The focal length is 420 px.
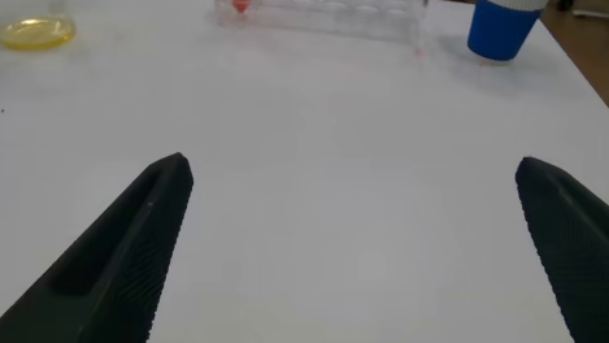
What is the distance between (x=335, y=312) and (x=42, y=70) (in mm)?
361

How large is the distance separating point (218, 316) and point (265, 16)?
0.389m

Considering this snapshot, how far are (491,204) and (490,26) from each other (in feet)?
0.804

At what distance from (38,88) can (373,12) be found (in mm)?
358

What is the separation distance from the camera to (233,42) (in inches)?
18.96

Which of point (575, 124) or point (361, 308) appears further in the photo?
point (575, 124)

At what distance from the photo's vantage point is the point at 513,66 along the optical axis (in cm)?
48.7

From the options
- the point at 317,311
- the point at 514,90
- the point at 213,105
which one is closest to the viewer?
the point at 317,311

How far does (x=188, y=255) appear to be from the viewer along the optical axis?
0.873 ft

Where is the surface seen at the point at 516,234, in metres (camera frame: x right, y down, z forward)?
(0.152, 0.045, 0.294)

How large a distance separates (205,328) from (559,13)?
3.174m

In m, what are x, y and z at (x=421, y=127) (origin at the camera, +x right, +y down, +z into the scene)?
(0.107, -0.040, 0.384)

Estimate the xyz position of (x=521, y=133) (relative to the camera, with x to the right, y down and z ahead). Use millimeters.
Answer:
(204, -36, 389)

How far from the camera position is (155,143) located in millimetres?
344

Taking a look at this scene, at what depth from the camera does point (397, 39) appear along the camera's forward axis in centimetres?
51.3

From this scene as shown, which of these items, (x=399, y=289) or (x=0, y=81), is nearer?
(x=399, y=289)

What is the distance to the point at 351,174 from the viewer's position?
0.331 m

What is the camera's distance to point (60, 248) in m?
0.263

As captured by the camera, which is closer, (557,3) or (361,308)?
(361,308)

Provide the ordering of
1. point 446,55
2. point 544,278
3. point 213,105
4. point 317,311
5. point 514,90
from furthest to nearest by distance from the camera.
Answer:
point 446,55 > point 514,90 > point 213,105 > point 544,278 > point 317,311

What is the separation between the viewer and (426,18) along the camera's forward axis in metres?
0.573

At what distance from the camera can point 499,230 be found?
0.972 ft
